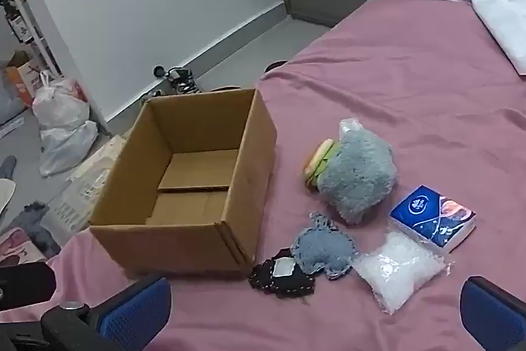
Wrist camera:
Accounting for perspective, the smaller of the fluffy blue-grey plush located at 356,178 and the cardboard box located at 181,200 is the fluffy blue-grey plush.
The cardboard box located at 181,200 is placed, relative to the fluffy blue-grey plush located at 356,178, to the left in this shot.
